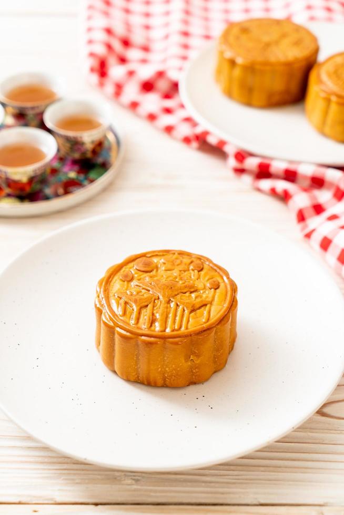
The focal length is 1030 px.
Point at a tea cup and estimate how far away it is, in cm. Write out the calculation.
Location: (79, 136)
Edge pixels: (44, 111), (103, 138)
Span in the image = √((103 − 44)² + (138 − 111)²) = 65 px
Actual span ≈ 4.7 cm
Depth = focal length × actual span / span in the image = 1030 × 4.7 / 65 = 74.5 cm
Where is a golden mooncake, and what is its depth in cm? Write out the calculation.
Location: (165, 318)
Edge pixels: (96, 326), (236, 310)
Span in the image = √((236 − 96)² + (326 − 310)²) = 141 px
Actual span ≈ 7.8 cm
Depth = focal length × actual span / span in the image = 1030 × 7.8 / 141 = 57.0 cm
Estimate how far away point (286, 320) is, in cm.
61.2
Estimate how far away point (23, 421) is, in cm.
54.6
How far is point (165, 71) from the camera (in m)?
0.831
